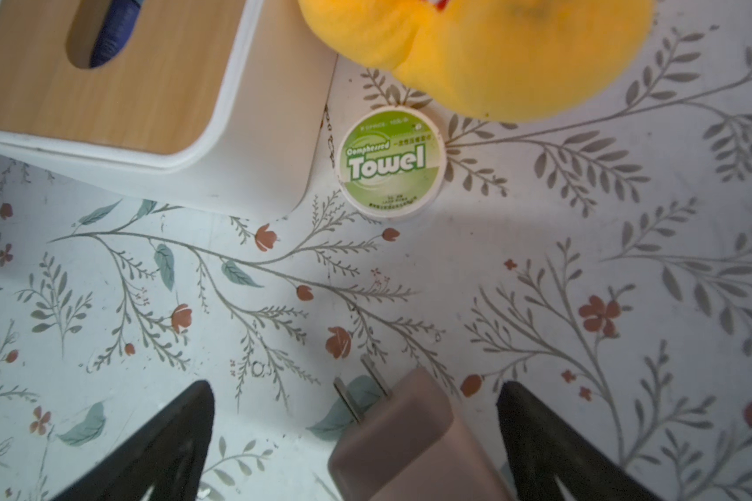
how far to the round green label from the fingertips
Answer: 8.1 cm
